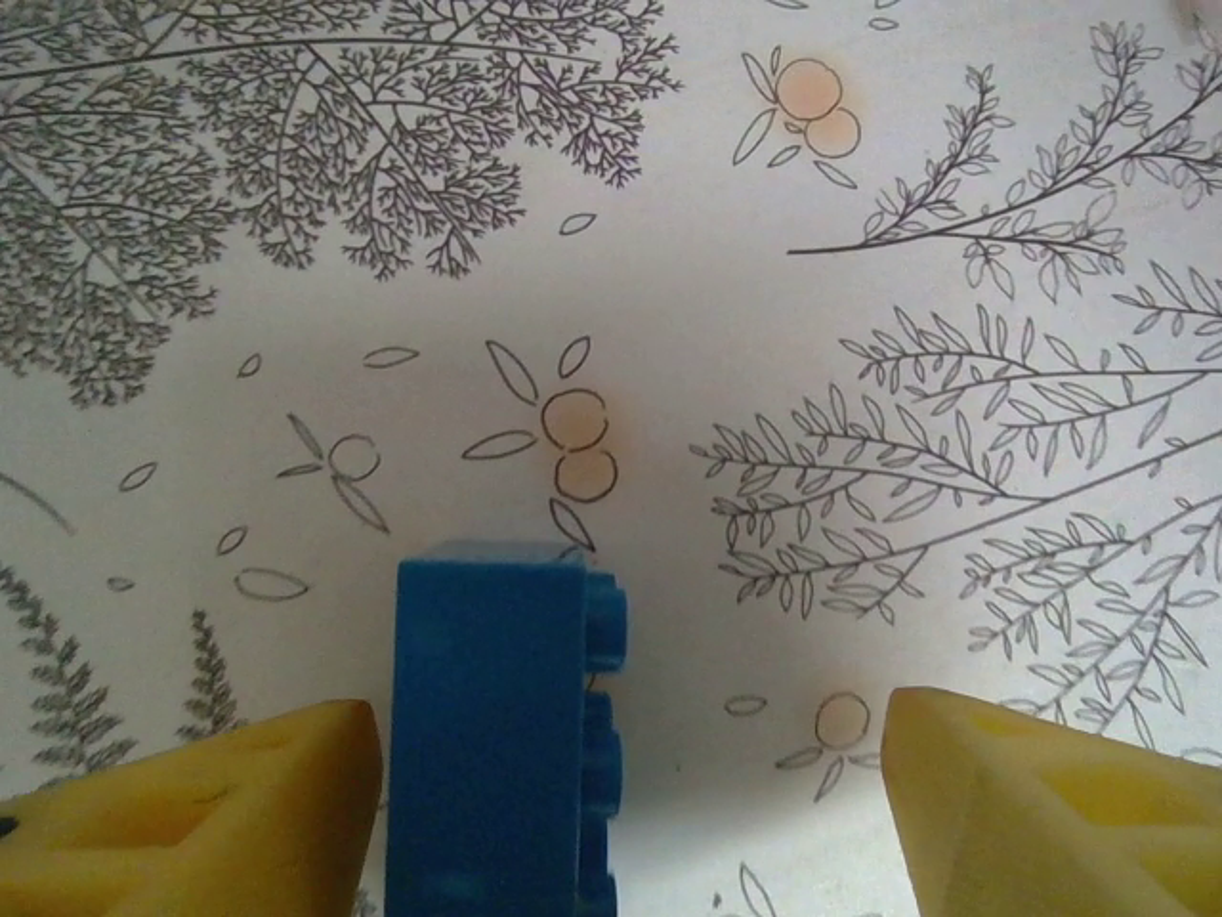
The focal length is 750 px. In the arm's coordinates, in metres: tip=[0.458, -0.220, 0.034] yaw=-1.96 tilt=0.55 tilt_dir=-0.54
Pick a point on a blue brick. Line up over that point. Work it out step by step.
Blue brick: pixel (493, 736)
Going straight down, the gripper lands at: (631, 732)
Error right in the image ≈ -0.015 m
Error up in the image ≈ 0.006 m
Image right, in the arm's axes = (cos(yaw), sin(yaw)) = (cos(-1.96), sin(-1.96)) = (-0.379, -0.925)
Image up, in the arm's axes = (-sin(yaw), cos(yaw)) = (0.925, -0.379)
Move = error right · image right + error up · image up = -0.015 · (-0.379, -0.925) + 0.006 · (0.925, -0.379) = (0.011, 0.012) m
Target = tip + move = (0.458, -0.220) + (0.011, 0.012) = (0.469, -0.208) m
Distance to move = √(0.011² + 0.012²) = 0.016 m
Lined up before the move (within 0.02 m)? 0.016 < 0.02, so yes
